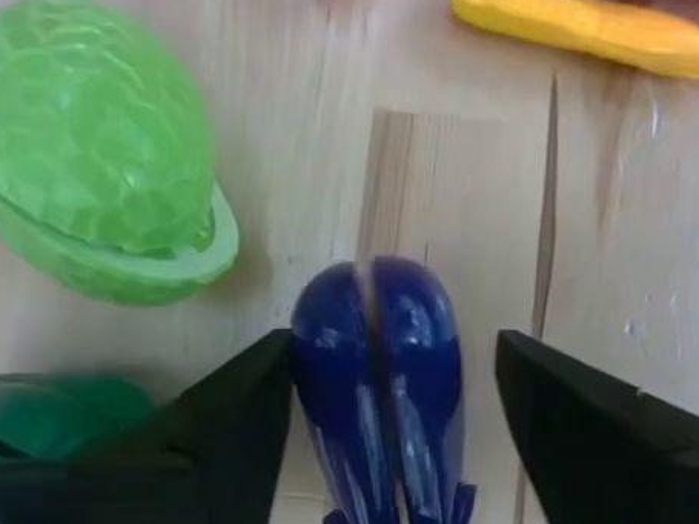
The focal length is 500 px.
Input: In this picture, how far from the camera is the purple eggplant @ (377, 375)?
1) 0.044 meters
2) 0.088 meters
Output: 2
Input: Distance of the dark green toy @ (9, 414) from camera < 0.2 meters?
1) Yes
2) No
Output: 1
